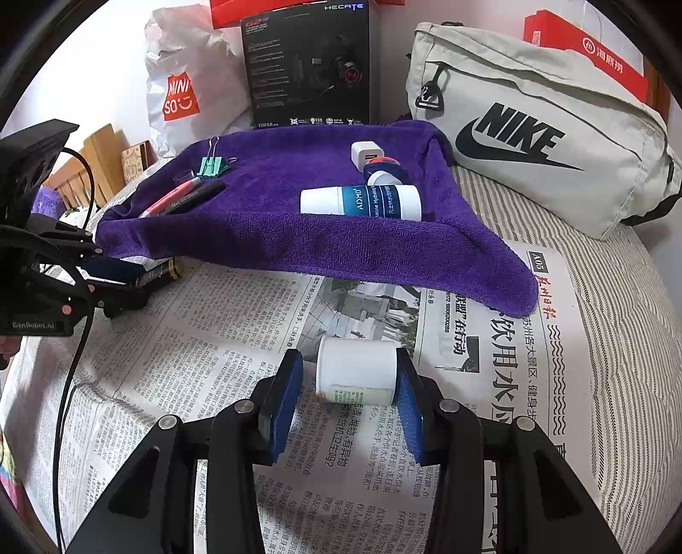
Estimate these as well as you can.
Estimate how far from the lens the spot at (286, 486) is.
8.3 centimetres

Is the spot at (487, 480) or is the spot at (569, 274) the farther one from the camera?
the spot at (569, 274)

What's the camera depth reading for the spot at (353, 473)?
8.8 centimetres

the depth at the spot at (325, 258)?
15.2 centimetres

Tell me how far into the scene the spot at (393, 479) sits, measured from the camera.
8.5 centimetres

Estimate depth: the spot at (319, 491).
8.2 centimetres

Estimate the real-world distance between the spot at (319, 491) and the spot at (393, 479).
3.0 centimetres

